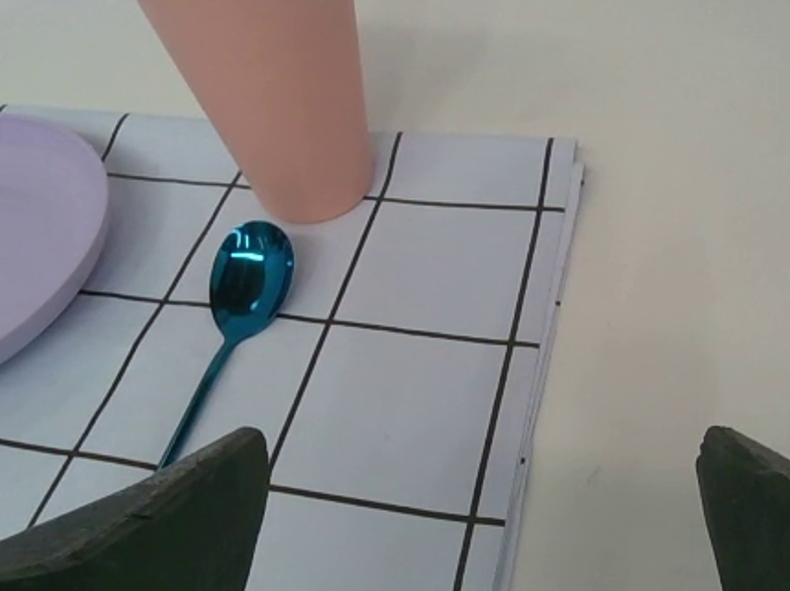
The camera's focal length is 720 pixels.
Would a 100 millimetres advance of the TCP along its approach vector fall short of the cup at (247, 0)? yes
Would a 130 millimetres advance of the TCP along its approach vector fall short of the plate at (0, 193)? yes
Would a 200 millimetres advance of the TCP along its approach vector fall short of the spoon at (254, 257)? no
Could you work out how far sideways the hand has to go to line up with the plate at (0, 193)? left: 25.9 centimetres
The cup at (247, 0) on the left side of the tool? yes
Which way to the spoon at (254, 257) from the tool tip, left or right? left
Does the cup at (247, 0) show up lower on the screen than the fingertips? no
